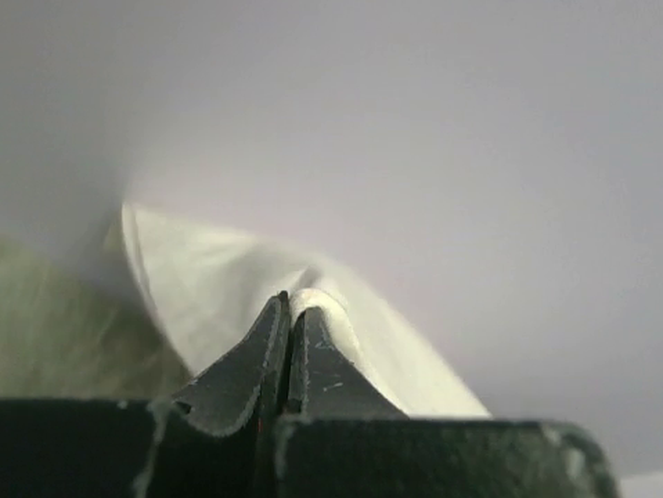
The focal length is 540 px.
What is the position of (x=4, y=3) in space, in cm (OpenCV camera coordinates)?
(-22.7, -17.1, 36.7)

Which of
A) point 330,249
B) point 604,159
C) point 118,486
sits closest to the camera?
point 118,486

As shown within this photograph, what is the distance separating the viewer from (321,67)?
39.1 cm

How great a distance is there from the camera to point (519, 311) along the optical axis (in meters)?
0.593

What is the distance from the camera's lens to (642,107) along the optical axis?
0.403m

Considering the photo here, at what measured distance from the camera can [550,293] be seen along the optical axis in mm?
568

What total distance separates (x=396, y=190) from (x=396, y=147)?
0.046 metres

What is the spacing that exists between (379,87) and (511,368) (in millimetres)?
432

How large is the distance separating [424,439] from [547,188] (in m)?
0.471

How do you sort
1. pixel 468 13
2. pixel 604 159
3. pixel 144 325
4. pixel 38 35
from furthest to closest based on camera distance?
pixel 144 325
pixel 604 159
pixel 38 35
pixel 468 13

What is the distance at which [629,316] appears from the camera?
58.9cm

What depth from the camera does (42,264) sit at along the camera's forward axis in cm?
54.2

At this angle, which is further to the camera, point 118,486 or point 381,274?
point 381,274

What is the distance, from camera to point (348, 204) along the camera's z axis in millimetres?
489

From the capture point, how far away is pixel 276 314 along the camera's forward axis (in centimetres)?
12.8

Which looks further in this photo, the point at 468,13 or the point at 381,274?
the point at 381,274

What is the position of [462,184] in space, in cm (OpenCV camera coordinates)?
(11.2, -5.5, 46.6)

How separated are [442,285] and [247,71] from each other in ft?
0.980

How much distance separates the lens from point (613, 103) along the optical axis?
0.401 metres

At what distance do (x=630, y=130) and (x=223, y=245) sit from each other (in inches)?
14.40

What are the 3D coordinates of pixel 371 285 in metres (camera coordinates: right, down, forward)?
(0.042, 0.039, 0.574)

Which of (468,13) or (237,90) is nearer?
(468,13)

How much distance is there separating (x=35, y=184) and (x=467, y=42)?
0.393 metres
